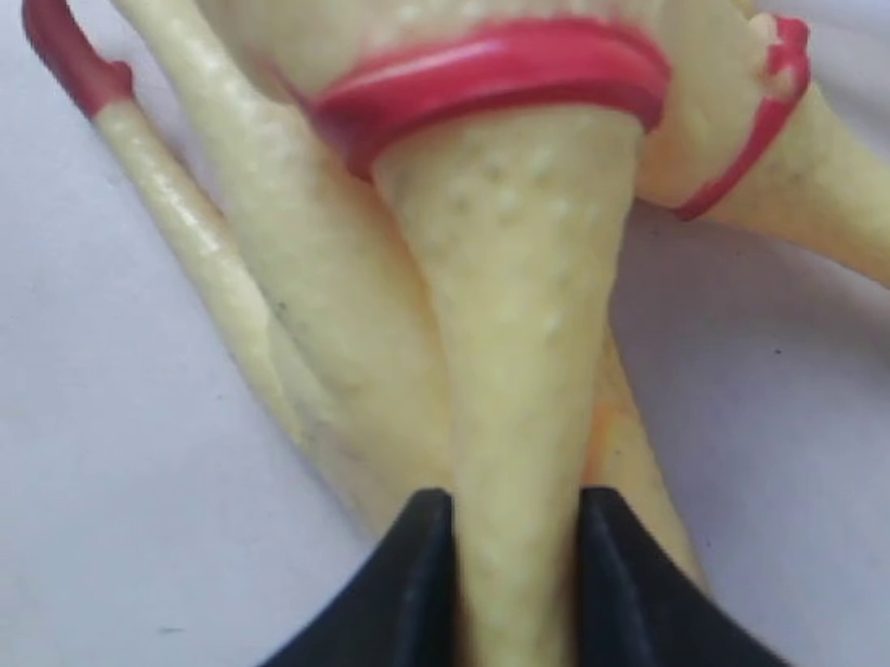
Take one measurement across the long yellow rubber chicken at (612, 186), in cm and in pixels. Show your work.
True size ≈ 14.0 cm
Edges: (261, 393), (808, 72)
Size in pixels = √((808 − 261)² + (393 − 72)²) = 634 px
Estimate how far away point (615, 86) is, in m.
0.097
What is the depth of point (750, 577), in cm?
21.2
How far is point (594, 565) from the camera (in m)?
0.094
